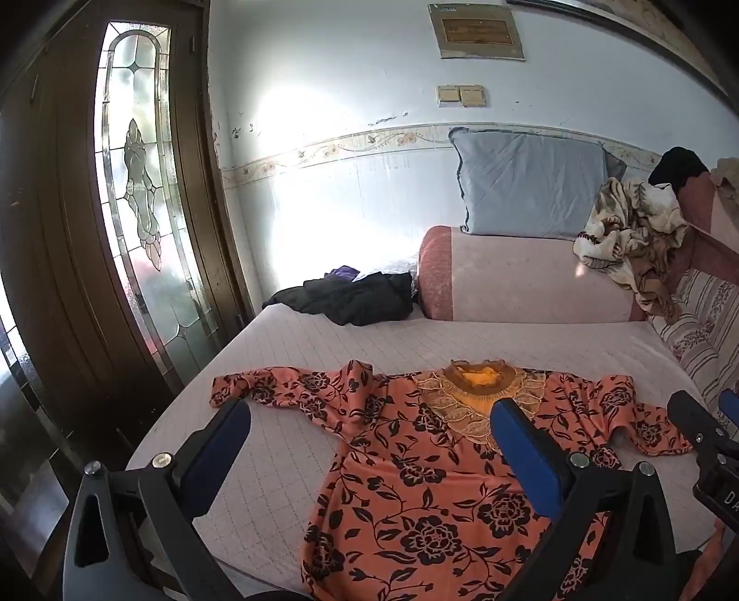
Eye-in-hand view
The point at x=215, y=371 is farther from the camera than the point at x=307, y=437 by 6 inches.
The estimated depth of the point at x=410, y=140 from the camera is 36 inches.
Straight-line distance, the point at x=215, y=371 to the point at x=376, y=226: 30 inches.
The point at x=279, y=267 lies at roughly 47 inches from the camera.
The photo places the point at x=343, y=143 at a depth of 37 inches.
